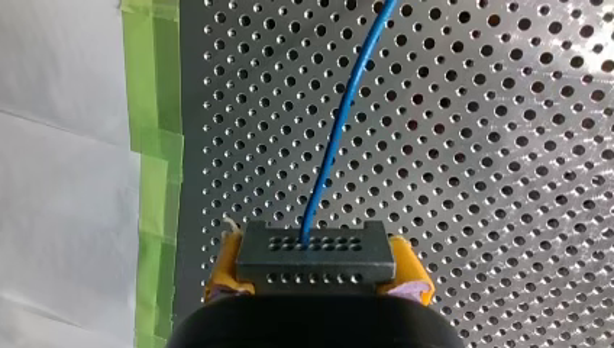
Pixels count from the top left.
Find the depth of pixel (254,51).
Roughly 34.5 centimetres.
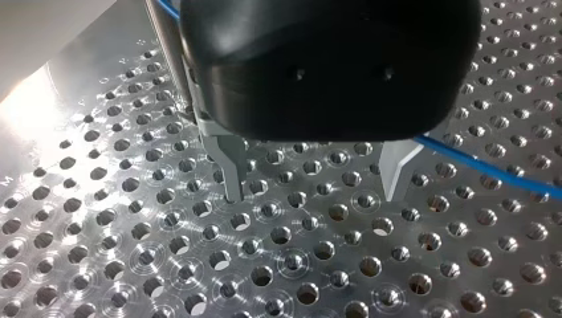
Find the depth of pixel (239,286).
Roughly 16.5 centimetres.
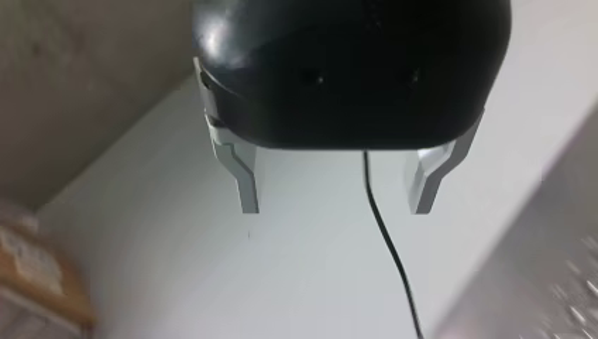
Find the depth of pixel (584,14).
Roughly 42.9 centimetres.
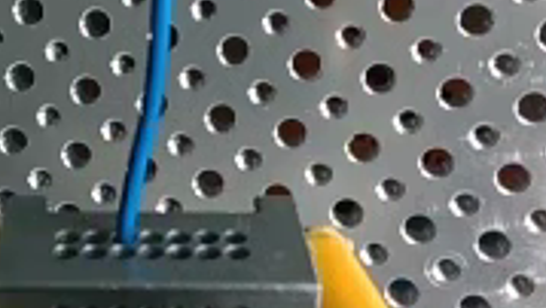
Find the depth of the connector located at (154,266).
Roughly 11.4 centimetres.
